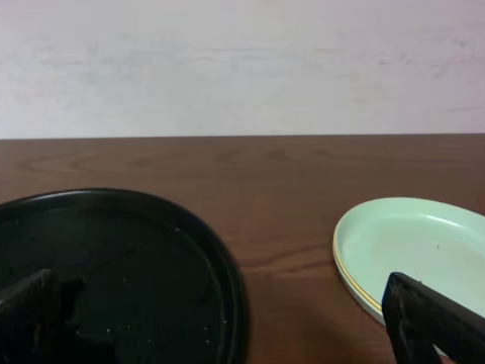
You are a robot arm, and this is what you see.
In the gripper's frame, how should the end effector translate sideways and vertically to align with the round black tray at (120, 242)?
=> left: 4.4 inches, then down: 5.7 inches
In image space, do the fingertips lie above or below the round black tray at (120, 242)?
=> below
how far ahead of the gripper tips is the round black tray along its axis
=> 9.3 inches
